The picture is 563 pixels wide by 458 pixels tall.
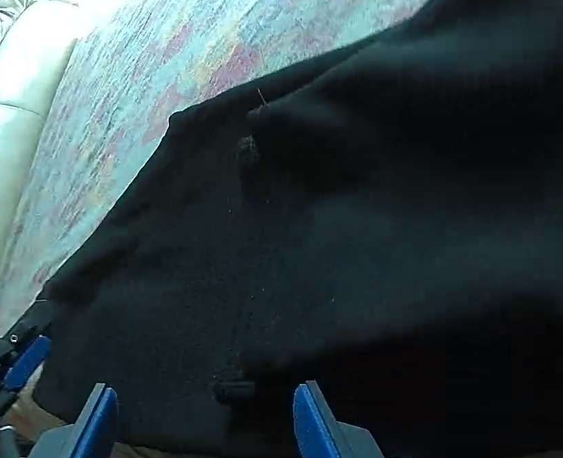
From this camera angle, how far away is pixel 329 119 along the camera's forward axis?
182 millimetres

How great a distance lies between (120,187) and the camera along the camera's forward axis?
46.3 centimetres

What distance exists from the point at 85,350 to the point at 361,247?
283 mm

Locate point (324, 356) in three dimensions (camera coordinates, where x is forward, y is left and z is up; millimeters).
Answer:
(148, -17, -45)

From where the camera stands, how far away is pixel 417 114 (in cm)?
15.3

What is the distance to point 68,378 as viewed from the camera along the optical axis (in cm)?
33.7

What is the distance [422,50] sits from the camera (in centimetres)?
15.1

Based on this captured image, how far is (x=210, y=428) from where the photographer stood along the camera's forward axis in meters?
0.190

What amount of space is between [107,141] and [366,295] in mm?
546

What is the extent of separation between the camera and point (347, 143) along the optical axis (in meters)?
0.177

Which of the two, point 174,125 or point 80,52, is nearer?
point 174,125

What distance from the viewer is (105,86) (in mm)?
727

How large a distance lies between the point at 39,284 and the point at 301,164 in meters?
0.628

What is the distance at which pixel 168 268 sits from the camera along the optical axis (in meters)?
0.282

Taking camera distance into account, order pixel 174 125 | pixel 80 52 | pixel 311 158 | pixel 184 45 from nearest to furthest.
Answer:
pixel 311 158, pixel 174 125, pixel 184 45, pixel 80 52

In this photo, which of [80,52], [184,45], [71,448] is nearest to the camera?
[71,448]

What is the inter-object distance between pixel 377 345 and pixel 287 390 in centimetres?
4.8

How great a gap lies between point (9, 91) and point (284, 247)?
143.2cm

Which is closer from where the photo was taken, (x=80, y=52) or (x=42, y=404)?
(x=42, y=404)

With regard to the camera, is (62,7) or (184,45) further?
(62,7)

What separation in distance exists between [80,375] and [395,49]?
0.342 metres

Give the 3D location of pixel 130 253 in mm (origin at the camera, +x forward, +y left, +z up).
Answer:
(336, 126, -19)

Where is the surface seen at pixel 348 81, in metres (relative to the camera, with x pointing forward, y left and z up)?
(0.175, -0.031, 0.064)
